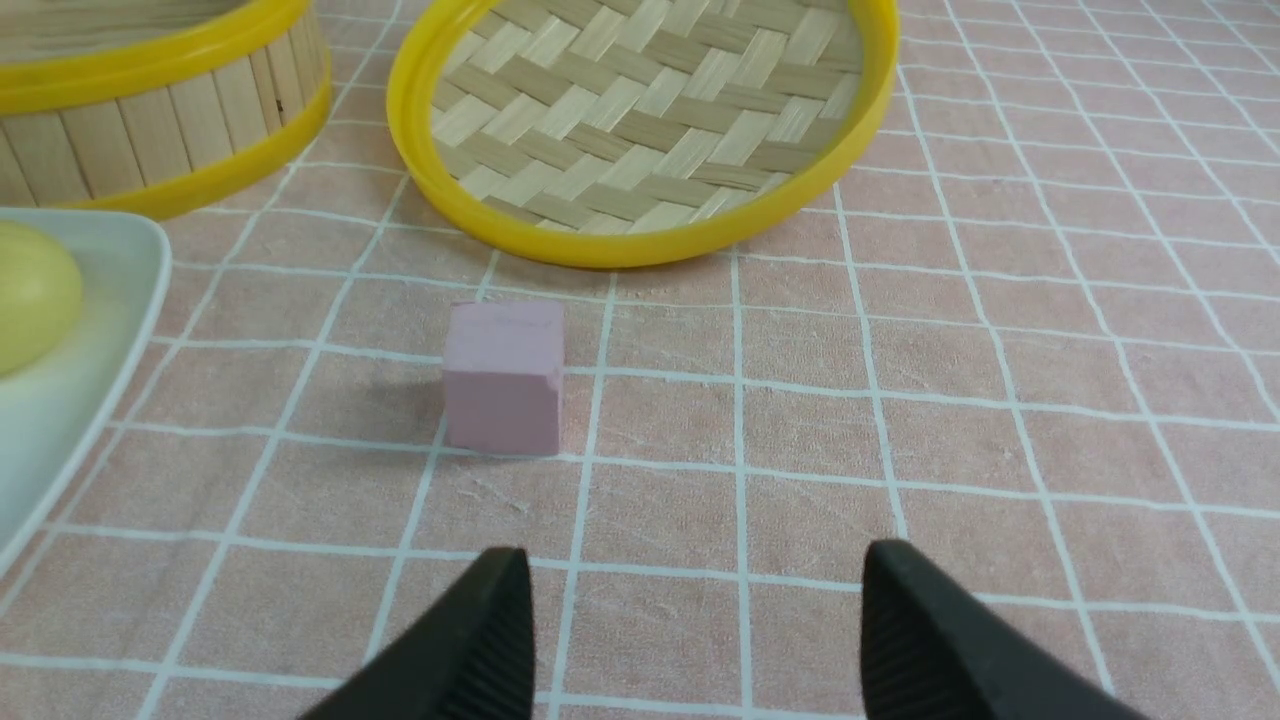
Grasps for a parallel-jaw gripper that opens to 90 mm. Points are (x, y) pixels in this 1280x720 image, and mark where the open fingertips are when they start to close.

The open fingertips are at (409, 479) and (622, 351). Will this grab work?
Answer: Yes

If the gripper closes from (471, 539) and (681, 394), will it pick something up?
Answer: No

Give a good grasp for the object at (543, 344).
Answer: [[421, 394], [597, 398]]

